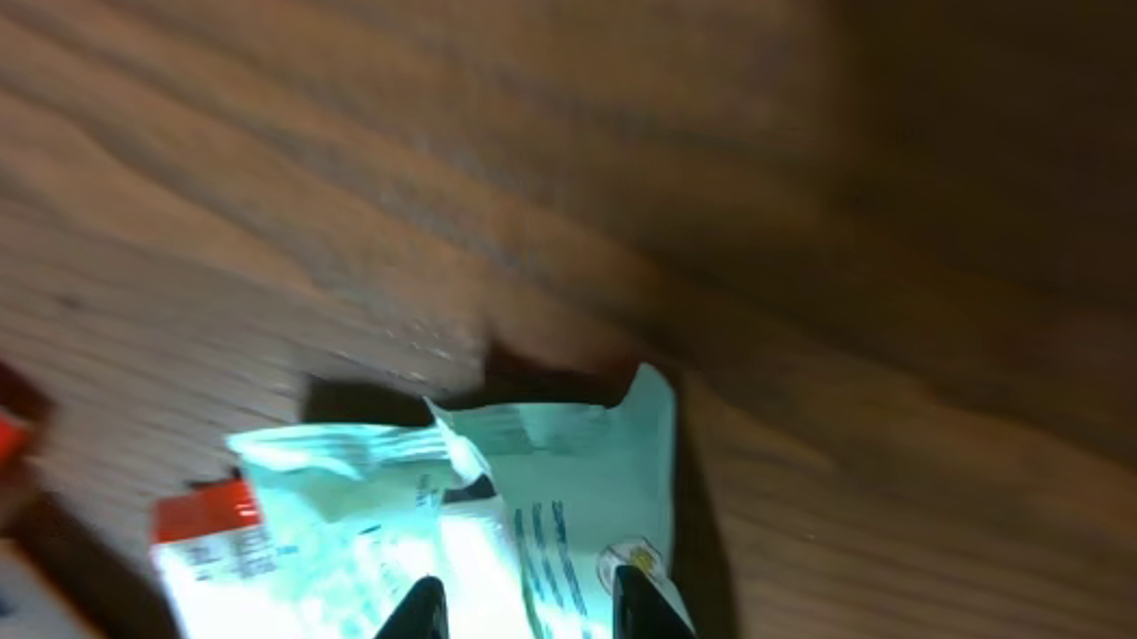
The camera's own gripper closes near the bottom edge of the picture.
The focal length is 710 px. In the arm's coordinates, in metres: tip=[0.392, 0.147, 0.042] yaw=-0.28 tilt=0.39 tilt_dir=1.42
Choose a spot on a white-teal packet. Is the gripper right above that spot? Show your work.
White-teal packet: at (512, 499)
Spot straight below the gripper: (519, 579)
Offset right in the picture ≈ -0.002 m
Offset up in the picture ≈ 0.013 m
Picture right, in the arm's axes = (cos(yaw), sin(yaw)) = (cos(-0.28), sin(-0.28)) = (0.961, -0.276)
Picture up, in the arm's axes = (-sin(yaw), cos(yaw)) = (0.276, 0.961)
Move = offset right × picture right + offset up × picture up = -0.002 × (0.961, -0.276) + 0.013 × (0.276, 0.961) = (0.002, 0.013) m
Goal = tip + move = (0.392, 0.147) + (0.002, 0.013) = (0.394, 0.160) m
Length of the move = √(0.002² + 0.013²) = 0.013 m
Lined up (within 0.02 m)? 0.013 < 0.02, so yes
